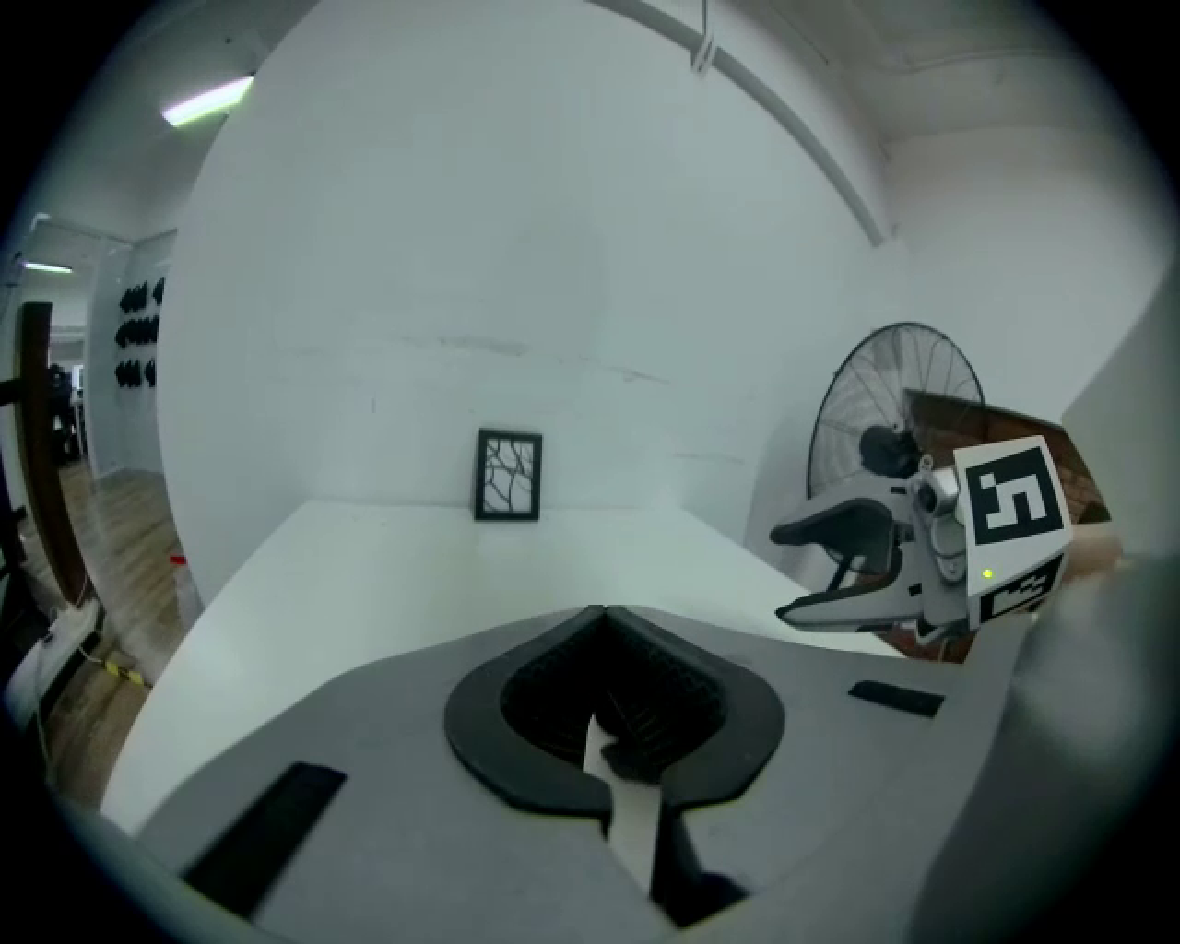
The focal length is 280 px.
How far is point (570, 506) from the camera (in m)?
0.558
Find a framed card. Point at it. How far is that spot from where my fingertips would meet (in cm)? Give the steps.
Where the fingertips would meet: pixel (615, 598), depth: about 11.0 cm
Framed card: pixel (509, 474), depth: about 47.0 cm
Ahead = object depth - fingertip depth = 47.0 - 11.0 = 36.0 cm
Right of the fingertips: about -15.9 cm
Down from the fingertips: about -4.7 cm
Distance = sqrt(ahead^2 + right^2 + down^2) = sqrt(36.0^2 + (-15.9)^2 + (-4.7)^2) = 39.6 cm
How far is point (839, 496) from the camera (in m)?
0.183
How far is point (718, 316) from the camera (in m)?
0.579
